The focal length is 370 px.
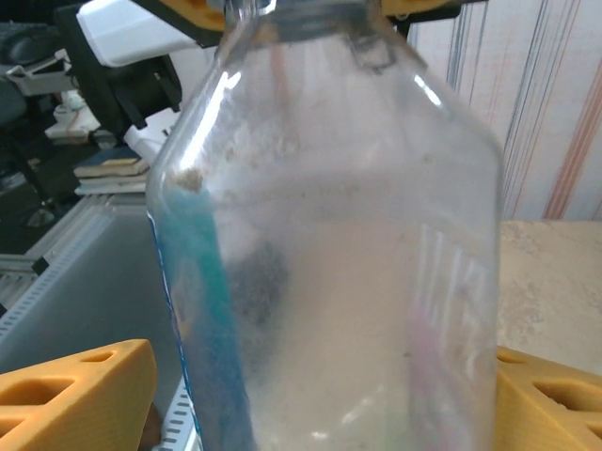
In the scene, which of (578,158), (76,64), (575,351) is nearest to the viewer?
(76,64)

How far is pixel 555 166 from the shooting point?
2.193ft

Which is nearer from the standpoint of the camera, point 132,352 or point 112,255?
point 132,352

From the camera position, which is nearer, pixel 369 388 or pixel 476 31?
pixel 369 388

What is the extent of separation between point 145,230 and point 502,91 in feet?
2.39

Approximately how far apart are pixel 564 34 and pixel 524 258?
0.34 m

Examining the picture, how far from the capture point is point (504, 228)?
664 mm

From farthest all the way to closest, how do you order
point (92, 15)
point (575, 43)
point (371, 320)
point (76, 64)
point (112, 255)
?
point (112, 255) → point (575, 43) → point (76, 64) → point (92, 15) → point (371, 320)

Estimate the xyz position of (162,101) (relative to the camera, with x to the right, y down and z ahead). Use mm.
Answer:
(-157, -139, 424)

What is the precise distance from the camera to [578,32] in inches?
21.06

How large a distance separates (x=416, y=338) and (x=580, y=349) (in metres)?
0.56

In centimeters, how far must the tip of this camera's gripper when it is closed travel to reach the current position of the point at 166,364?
51.2

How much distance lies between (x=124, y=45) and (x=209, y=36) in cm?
29.3

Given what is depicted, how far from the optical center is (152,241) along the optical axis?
2.483 feet

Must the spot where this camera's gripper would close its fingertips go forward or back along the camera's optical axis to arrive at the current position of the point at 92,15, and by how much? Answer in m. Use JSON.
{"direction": "forward", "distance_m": 0.239}

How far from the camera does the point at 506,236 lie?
2.129 ft

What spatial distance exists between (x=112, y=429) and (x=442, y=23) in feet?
2.11

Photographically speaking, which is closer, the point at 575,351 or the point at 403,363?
the point at 403,363

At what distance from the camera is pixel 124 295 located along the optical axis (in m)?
0.65

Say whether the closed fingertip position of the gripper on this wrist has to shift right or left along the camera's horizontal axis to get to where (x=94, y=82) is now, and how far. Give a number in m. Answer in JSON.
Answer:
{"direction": "left", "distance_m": 0.208}

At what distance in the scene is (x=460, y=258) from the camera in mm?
62

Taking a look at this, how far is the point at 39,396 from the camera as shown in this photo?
7.3cm

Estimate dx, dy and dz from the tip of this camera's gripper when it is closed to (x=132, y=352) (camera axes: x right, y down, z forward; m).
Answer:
(-0.039, -0.004, -0.010)

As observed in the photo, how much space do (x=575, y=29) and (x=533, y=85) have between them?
3.32 inches

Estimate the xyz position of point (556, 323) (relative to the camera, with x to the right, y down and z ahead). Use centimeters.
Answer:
(35.6, 13.9, 50.7)

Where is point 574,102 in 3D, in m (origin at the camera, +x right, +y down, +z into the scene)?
(0.447, -0.195, 0.596)

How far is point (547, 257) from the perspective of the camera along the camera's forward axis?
600 mm
